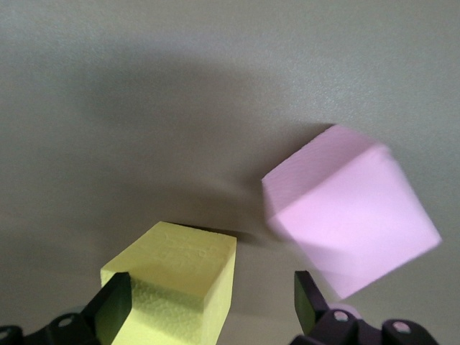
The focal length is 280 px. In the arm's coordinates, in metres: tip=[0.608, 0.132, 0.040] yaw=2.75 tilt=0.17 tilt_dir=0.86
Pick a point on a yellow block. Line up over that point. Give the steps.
Yellow block: at (180, 266)
Where the gripper would land: (213, 274)
Error right in the picture: about -0.017 m
Error up in the picture: about 0.010 m
Picture right, in the arm's axes = (cos(yaw), sin(yaw)) = (cos(2.75), sin(2.75)) = (-0.924, 0.382)
Picture up, in the arm's axes = (-sin(yaw), cos(yaw)) = (-0.382, -0.924)
Move = error right * picture right + error up * picture up = -0.017 * (-0.924, 0.382) + 0.010 * (-0.382, -0.924) = (0.012, -0.016) m
New position = tip + move = (0.608, 0.132) + (0.012, -0.016) = (0.620, 0.116) m
Distance to move = sqrt(0.012^2 + (-0.016)^2) = 0.02000 m
Lined up before moving (within 0.02 m)? 0.02000 >= 0.02, so no
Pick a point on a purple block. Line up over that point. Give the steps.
Purple block: at (341, 198)
Where the gripper would land: (213, 274)
Error right in the picture: about 0.064 m
Error up in the picture: about 0.055 m
Picture right, in the arm's axes = (cos(yaw), sin(yaw)) = (cos(2.75), sin(2.75)) = (-0.924, 0.382)
Picture up, in the arm's axes = (-sin(yaw), cos(yaw)) = (-0.382, -0.924)
Move = error right * picture right + error up * picture up = 0.064 * (-0.924, 0.382) + 0.055 * (-0.382, -0.924) = (-0.080, -0.026) m
New position = tip + move = (0.608, 0.132) + (-0.080, -0.026) = (0.528, 0.106) m
Distance to move = sqrt((-0.080)^2 + (-0.026)^2) = 0.084 m
Lined up before moving (within 0.02 m)? 0.084 >= 0.02, so no
